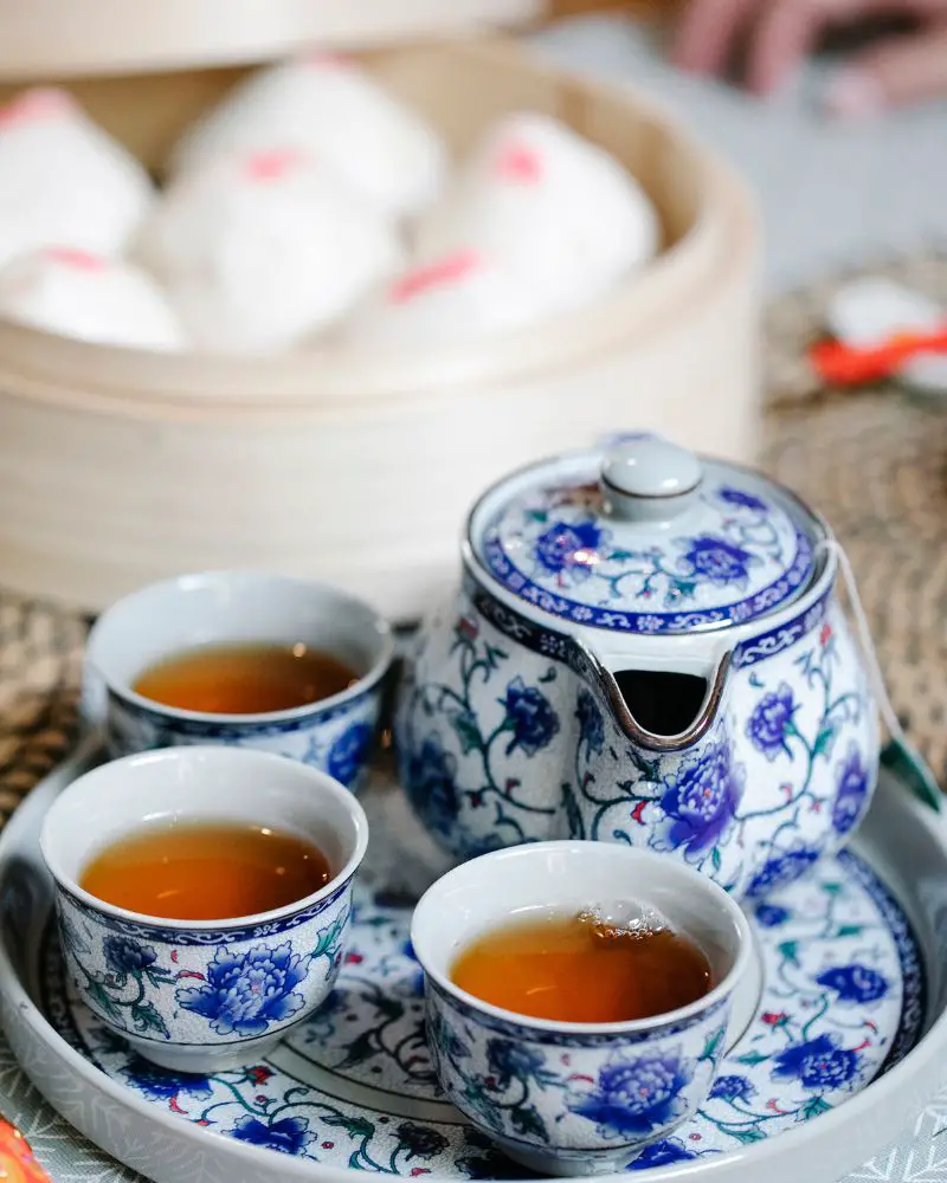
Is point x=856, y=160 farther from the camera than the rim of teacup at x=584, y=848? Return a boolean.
true
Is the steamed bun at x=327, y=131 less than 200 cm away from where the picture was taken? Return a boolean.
true
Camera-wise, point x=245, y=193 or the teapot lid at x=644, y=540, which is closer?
the teapot lid at x=644, y=540
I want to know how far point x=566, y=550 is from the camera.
51.9 cm
